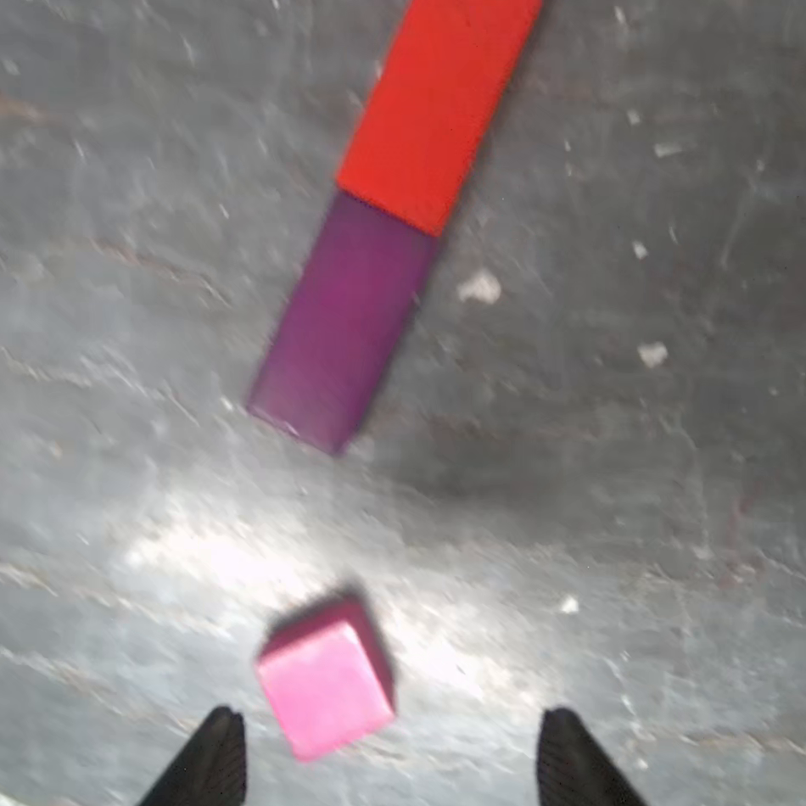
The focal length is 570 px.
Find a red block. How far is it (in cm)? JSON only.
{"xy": [470, 15], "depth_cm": 14.2}
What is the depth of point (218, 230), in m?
0.162
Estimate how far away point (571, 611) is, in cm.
17.0
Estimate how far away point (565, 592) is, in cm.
17.0
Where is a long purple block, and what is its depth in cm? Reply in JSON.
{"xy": [369, 263], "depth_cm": 14.9}
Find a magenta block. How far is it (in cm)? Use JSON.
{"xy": [323, 673], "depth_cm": 15.7}
